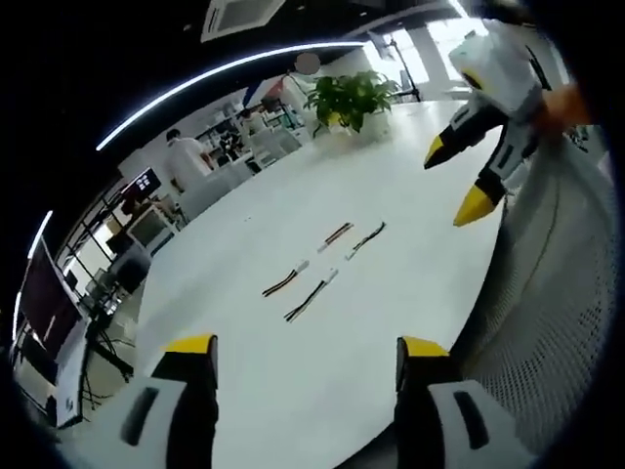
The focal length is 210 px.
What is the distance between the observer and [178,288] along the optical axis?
1.568 ft

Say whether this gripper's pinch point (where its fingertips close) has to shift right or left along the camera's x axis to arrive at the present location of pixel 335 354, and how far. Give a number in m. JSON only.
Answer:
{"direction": "right", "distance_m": 0.029}

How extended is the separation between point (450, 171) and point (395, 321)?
1.225 feet

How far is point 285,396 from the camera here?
178 millimetres

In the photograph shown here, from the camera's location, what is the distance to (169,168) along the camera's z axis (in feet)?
6.76

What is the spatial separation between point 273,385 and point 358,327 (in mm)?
120

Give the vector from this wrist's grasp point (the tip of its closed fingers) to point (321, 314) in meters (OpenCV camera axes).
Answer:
(0.015, 0.041, 0.127)

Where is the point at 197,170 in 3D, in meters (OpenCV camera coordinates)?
(-1.389, -0.875, 2.131)

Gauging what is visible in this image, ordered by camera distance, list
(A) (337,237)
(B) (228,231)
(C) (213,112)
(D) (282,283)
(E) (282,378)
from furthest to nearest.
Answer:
1. (C) (213,112)
2. (B) (228,231)
3. (A) (337,237)
4. (D) (282,283)
5. (E) (282,378)

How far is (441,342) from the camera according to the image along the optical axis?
0.16 meters

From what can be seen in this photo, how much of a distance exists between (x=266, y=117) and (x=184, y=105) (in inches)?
80.09

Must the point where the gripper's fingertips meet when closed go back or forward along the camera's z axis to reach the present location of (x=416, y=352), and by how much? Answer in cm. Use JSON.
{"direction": "back", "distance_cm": 4.2}

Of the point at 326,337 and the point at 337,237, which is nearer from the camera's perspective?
the point at 326,337

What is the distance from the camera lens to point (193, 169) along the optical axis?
210.9 centimetres

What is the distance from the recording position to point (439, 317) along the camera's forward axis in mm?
178

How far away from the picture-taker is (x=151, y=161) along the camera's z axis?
370.4 cm

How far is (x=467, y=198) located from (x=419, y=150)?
0.46 metres

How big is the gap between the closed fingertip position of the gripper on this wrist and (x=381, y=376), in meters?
0.11

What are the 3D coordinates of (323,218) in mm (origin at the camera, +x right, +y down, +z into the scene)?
(26, -51, 435)

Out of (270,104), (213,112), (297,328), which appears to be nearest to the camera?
(297,328)

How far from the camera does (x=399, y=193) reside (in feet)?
1.27

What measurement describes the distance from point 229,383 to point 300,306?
15.2 cm

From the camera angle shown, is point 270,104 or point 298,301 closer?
point 298,301

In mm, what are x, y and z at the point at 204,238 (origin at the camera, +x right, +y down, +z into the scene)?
(-393, -12, 685)

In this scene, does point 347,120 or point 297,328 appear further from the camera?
point 347,120

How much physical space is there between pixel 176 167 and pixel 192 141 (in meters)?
0.41

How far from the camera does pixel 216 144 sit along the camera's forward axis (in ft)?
15.04
